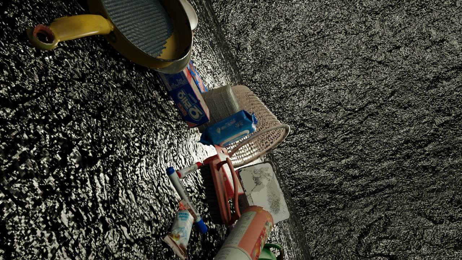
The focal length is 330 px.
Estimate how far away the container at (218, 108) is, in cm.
88.6
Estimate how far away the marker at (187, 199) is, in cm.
59.1
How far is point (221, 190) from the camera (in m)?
0.679
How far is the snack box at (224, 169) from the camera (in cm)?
81.2
